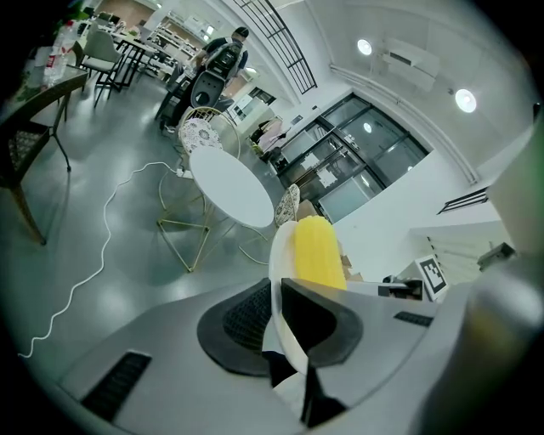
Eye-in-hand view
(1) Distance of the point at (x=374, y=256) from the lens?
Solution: It's roughly 8.7 feet from the lens.
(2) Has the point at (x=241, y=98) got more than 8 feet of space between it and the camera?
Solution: Yes
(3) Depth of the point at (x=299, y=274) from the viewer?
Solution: The depth is 0.4 feet.
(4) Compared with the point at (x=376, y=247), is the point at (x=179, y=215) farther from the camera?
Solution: No
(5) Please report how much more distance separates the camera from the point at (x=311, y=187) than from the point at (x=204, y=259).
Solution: 10.5 feet more distance.
